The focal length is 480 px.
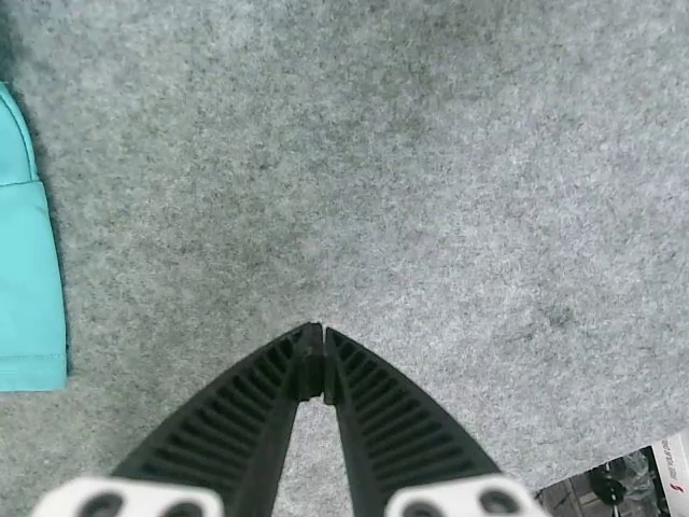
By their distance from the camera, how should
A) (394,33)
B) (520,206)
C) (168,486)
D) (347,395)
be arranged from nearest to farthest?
1. (168,486)
2. (347,395)
3. (394,33)
4. (520,206)

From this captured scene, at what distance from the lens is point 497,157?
23.9cm

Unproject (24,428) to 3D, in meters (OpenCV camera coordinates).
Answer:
(-0.172, 0.088, 0.252)

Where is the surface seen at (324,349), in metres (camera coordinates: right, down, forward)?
(-0.008, 0.023, 0.126)

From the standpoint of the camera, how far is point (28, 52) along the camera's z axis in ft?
0.678

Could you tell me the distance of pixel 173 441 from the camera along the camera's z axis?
0.086 m

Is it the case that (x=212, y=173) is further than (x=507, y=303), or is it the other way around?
(x=507, y=303)

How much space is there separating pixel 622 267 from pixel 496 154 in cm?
9.6

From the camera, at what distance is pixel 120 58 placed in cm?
21.1

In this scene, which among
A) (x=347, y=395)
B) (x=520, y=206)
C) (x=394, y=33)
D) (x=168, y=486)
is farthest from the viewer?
(x=520, y=206)

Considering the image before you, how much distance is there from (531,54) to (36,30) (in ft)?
0.717

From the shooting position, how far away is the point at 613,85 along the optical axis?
0.235 meters

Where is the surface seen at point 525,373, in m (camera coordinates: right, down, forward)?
(0.095, 0.064, 0.273)

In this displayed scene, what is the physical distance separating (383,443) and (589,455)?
0.258m

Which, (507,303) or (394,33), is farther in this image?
(507,303)

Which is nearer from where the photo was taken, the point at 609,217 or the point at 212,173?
the point at 212,173

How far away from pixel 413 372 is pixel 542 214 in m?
0.107

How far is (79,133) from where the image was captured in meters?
0.217

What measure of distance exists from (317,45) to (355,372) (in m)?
0.162

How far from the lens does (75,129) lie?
217 millimetres

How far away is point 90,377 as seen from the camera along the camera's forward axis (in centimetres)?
24.8

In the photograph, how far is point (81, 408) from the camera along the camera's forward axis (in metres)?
0.252

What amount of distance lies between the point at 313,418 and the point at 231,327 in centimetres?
6.9
